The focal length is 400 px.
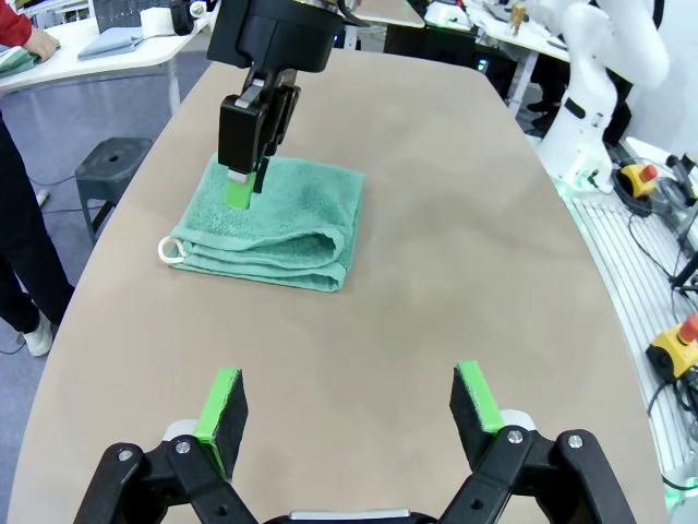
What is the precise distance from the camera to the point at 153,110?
2.208 metres

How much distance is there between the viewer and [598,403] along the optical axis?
0.319 metres

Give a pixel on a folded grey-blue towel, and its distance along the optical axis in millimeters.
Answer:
(116, 42), 746 millimeters

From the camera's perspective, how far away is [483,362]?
340 millimetres

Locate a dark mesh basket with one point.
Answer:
(124, 12)

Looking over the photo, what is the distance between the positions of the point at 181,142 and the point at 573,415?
583mm

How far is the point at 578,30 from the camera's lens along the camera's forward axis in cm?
59.7

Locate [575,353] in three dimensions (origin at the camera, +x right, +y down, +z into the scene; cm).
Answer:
(23.5, 8.7, 35.5)

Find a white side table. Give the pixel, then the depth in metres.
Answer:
[141,60], 0.740 metres

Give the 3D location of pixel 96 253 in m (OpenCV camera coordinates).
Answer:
(-0.272, -0.017, 0.370)

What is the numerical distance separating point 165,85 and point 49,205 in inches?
52.71

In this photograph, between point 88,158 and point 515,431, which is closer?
point 515,431

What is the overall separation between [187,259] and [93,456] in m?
0.211

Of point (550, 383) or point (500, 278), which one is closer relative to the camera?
point (550, 383)

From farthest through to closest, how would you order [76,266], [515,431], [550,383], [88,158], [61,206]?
[61,206]
[76,266]
[88,158]
[550,383]
[515,431]

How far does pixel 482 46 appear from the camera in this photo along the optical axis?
232.1 cm

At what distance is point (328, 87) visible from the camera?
2.156 feet

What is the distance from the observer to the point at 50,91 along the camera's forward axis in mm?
2397

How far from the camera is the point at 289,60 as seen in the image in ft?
0.836

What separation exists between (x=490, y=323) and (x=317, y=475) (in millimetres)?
216
